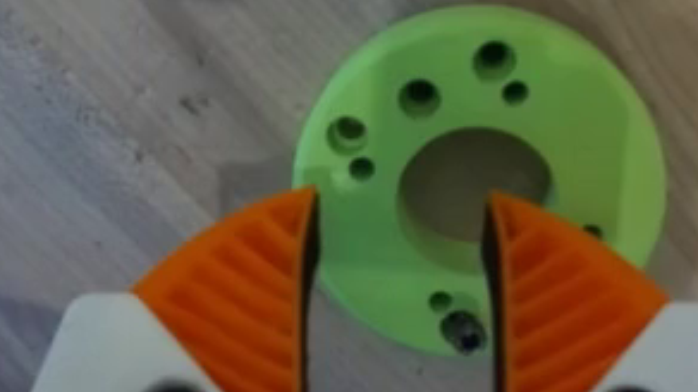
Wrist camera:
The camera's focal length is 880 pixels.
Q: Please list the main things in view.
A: Gripper fingers, a holed disc, a wood-grained surface
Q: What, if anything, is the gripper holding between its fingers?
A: Nothing appears to be held
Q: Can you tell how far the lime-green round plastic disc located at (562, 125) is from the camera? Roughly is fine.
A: 19 centimetres.
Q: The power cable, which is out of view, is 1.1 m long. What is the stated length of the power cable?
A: 1.1 m
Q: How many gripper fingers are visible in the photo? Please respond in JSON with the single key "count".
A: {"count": 2}
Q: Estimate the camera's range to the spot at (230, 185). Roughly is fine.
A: Maybe 23 centimetres.
